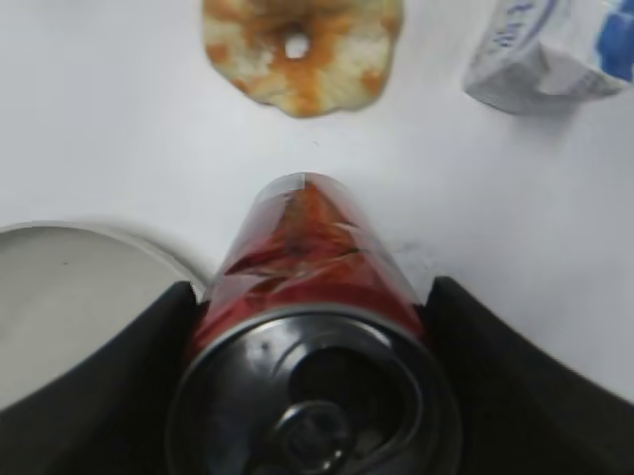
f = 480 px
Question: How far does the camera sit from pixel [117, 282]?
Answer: It's 28.8 cm away.

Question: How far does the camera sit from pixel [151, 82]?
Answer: It's 28.0 cm away.

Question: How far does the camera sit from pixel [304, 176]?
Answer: It's 27.7 cm away.

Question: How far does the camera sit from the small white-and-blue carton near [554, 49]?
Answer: It's 17.5 cm away.

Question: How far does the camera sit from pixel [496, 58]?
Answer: It's 22.1 cm away.

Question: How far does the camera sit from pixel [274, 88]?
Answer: It's 26.4 cm away.

